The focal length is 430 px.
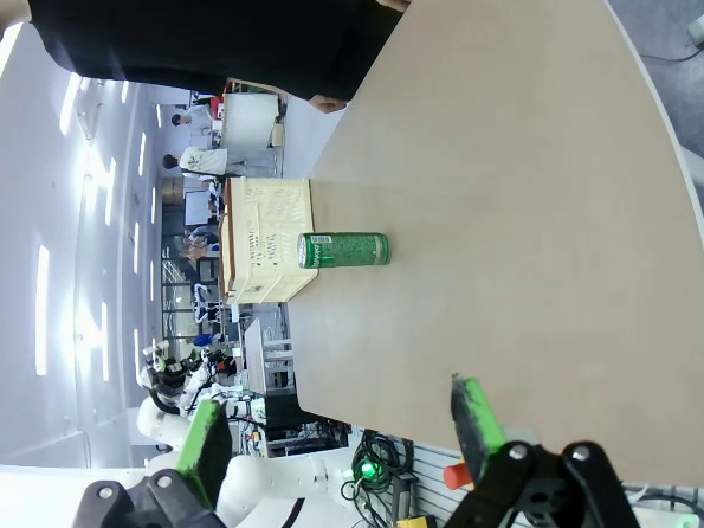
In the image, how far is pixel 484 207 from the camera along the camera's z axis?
1.437 feet

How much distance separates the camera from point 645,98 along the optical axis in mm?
250

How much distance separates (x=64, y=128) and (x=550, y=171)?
479.5 cm

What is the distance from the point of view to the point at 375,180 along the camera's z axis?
69.1cm

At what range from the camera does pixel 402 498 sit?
2.679 feet

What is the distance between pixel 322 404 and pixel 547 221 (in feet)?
2.547

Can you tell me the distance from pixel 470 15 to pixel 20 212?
12.024ft

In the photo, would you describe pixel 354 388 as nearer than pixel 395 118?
No

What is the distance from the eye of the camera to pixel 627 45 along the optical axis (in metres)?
0.257

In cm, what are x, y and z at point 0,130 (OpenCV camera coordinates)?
(-266.8, -104.8, 237.9)

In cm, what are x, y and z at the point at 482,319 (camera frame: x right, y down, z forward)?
(13.9, 5.8, 44.2)

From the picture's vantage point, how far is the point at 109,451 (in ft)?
13.419

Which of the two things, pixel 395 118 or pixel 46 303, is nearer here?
pixel 395 118

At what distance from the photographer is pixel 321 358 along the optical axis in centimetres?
98.2

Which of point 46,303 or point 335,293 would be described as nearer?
point 335,293

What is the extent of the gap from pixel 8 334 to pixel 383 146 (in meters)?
3.162

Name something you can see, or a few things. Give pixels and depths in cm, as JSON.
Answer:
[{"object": "basket", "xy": [267, 239], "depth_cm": 94.5}, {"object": "green can", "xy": [343, 249], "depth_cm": 63.0}]

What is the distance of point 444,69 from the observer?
19.58 inches
